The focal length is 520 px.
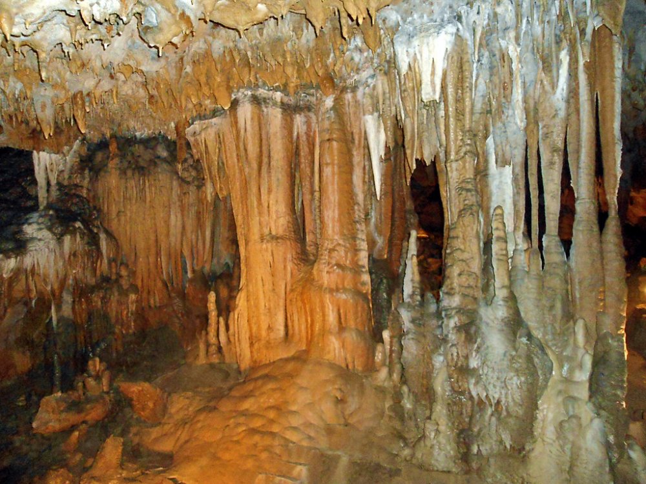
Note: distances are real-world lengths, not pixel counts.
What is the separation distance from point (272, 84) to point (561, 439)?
5.55 m

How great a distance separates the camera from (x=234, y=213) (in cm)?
796

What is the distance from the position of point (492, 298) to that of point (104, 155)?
26.3 ft

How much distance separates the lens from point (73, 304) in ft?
31.5

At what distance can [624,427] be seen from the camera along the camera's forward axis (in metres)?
5.07

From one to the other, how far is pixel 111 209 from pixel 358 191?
5.52 meters

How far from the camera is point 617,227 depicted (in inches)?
211

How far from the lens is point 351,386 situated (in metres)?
6.01

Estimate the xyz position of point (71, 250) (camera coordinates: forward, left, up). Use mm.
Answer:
(9562, 4658, -161)

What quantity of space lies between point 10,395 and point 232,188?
534cm

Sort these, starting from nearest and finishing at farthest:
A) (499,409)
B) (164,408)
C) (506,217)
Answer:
1. (499,409)
2. (506,217)
3. (164,408)

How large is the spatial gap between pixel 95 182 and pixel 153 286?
92.1 inches

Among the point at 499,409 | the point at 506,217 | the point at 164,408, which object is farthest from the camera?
the point at 164,408

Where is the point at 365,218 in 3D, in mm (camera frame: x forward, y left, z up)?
(7406, -607, 338)

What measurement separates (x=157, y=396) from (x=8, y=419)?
2.69 meters

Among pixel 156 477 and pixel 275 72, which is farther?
pixel 275 72

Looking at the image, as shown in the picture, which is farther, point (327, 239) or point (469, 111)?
point (327, 239)

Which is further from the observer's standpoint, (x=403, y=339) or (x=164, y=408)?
(x=164, y=408)

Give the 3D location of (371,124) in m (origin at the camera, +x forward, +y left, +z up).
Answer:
(7.09, -0.67, 1.62)

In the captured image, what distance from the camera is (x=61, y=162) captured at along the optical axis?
33.2ft

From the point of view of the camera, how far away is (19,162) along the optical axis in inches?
410

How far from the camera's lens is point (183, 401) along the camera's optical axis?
722 cm

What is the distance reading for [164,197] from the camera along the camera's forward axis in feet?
33.5
